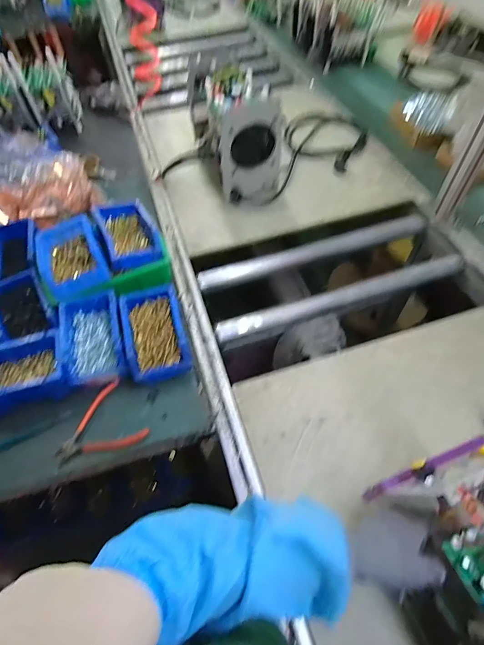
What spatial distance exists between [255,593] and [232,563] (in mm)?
33

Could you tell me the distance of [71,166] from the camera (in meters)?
0.890

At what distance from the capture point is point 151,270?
71.5cm

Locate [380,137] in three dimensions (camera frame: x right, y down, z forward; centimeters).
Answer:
(41.6, -55.7, 107.9)

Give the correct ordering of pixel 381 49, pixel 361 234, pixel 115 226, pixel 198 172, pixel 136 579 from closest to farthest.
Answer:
pixel 136 579, pixel 115 226, pixel 361 234, pixel 198 172, pixel 381 49

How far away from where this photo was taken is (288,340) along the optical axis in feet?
3.377

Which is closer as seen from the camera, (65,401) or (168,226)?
(65,401)

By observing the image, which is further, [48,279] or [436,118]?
[436,118]

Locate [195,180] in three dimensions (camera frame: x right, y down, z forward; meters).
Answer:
(-0.129, -0.393, 0.997)

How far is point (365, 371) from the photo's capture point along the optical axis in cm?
66.4

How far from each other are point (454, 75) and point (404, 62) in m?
0.192

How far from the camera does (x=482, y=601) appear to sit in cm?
32.1

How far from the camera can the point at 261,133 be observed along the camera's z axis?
2.710 ft

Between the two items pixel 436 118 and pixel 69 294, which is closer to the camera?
pixel 69 294

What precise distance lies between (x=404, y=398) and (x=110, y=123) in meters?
1.266

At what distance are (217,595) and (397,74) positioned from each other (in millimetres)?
1679

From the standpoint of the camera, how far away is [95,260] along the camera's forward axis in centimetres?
68.9

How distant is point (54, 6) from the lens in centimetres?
190.5

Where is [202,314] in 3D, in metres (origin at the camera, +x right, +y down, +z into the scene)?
(-0.083, -0.016, 0.759)

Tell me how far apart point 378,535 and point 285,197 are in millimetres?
815

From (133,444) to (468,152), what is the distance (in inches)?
34.11

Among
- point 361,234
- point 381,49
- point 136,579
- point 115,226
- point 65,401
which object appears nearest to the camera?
point 136,579

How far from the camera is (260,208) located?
0.957 meters
